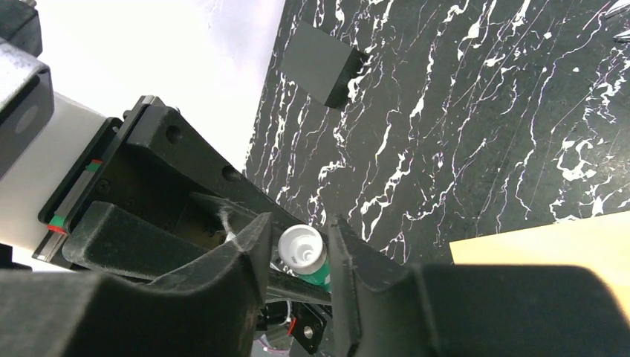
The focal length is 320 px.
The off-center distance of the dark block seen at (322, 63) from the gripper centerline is 26 mm to the right.
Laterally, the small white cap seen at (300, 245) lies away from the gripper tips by 1 mm to the right.
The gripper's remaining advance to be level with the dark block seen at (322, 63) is 417 mm.
